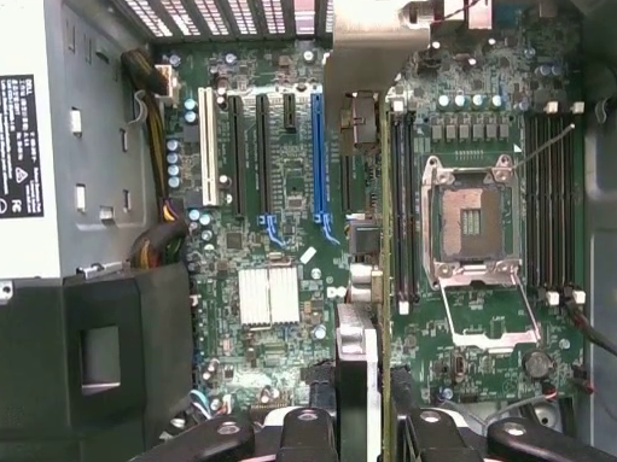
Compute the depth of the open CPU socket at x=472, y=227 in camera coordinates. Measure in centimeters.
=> 36.1
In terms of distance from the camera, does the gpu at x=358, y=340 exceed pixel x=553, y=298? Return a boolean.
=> False
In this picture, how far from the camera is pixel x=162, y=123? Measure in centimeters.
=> 35.4
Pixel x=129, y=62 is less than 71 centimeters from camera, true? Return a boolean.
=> True
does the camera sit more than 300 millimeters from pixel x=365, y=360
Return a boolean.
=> False
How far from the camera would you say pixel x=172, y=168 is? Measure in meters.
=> 0.357
